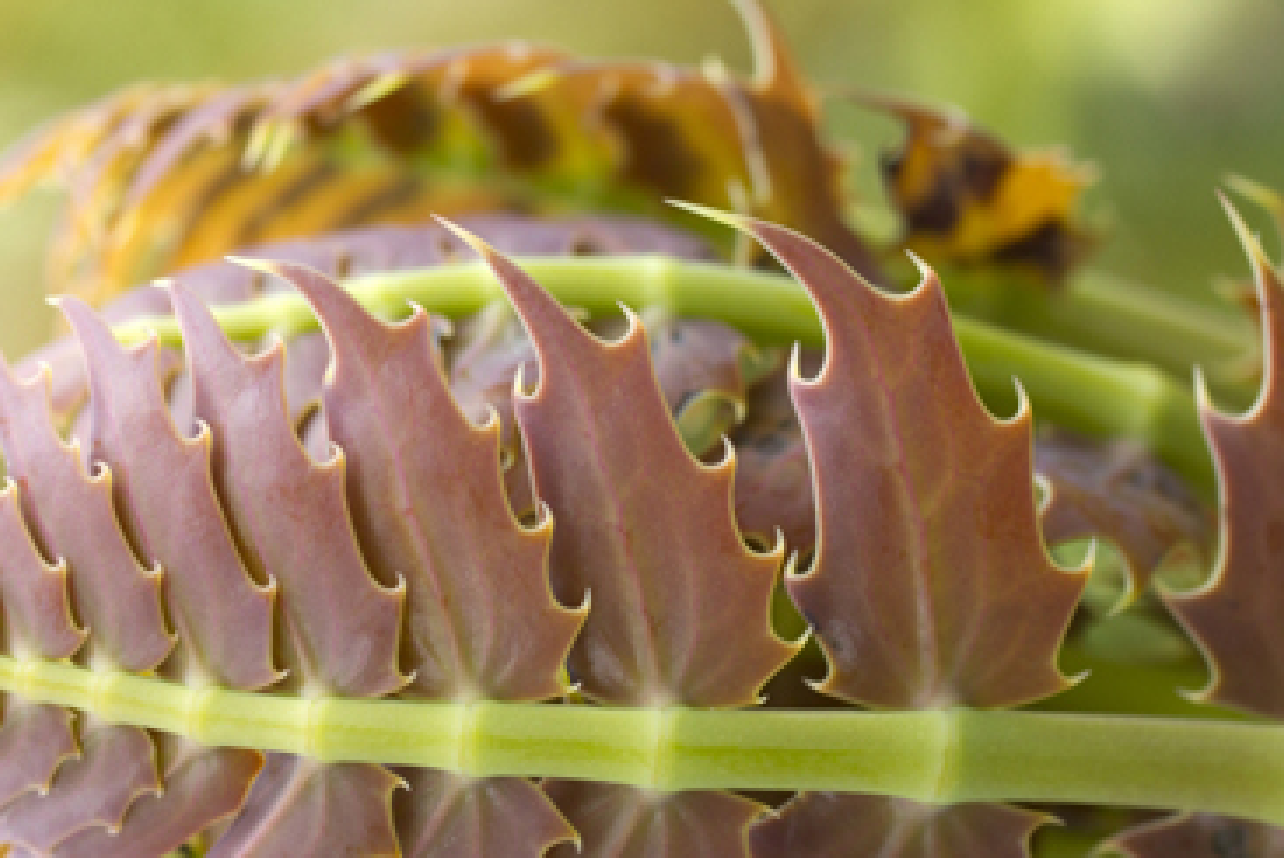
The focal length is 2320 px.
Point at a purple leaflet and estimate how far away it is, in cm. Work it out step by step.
Location: (918, 506)
Opposite edges: (820, 246), (977, 705)
Span in pixels = √((977 - 820)² + (705 - 246)²) = 485 px
Actual span ≈ 3.8 cm
Distance from the camera = focal length × actual span / span in pixels = 2320 × 3.8 / 485 = 18.2 cm
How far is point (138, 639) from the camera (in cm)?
18.4
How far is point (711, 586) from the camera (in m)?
0.18
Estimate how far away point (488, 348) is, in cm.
20.1
